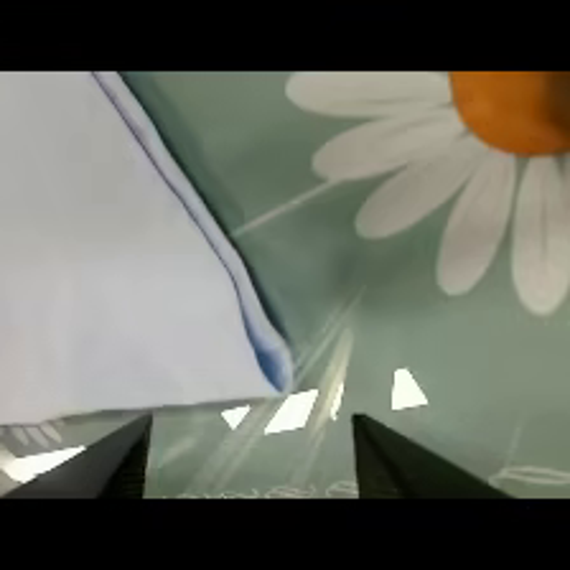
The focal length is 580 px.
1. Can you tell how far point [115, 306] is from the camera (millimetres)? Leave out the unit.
260
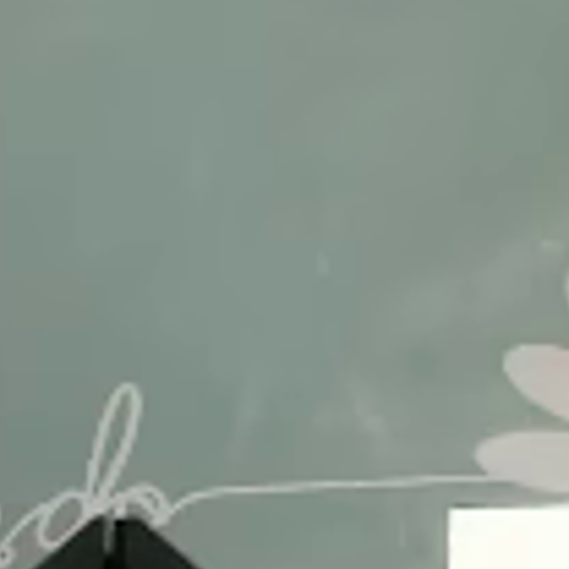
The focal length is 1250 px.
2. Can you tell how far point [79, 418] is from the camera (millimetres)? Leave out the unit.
280
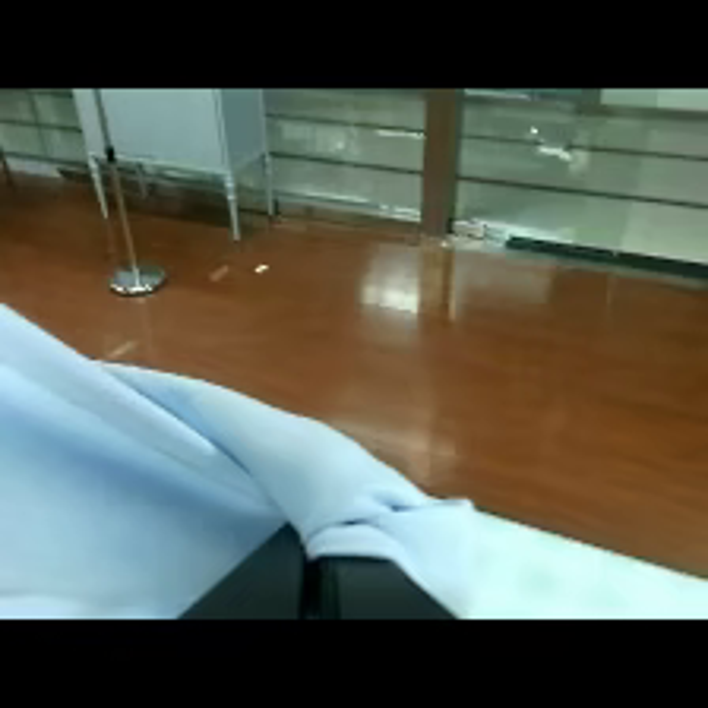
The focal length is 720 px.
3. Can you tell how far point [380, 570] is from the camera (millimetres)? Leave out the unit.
154
